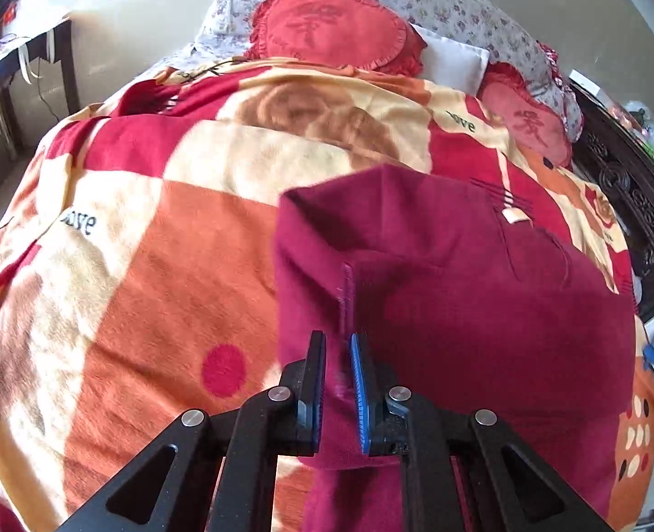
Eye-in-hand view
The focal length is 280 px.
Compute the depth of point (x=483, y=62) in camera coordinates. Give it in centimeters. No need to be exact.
53 centimeters or so.
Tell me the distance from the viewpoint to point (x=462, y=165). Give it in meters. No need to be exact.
It's 0.33 meters away.
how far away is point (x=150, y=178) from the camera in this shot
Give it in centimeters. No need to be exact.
18 centimeters.
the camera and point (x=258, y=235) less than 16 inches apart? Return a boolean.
true
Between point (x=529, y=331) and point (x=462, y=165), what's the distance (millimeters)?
Close to 253 millimeters.
